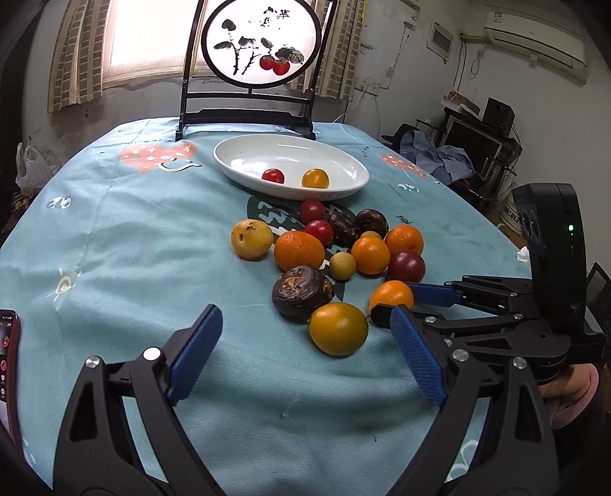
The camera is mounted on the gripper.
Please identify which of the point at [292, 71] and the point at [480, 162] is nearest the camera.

The nearer one is the point at [292, 71].

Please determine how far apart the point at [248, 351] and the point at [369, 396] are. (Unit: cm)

I get 8.3cm.

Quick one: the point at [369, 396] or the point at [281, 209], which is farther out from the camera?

Probably the point at [281, 209].

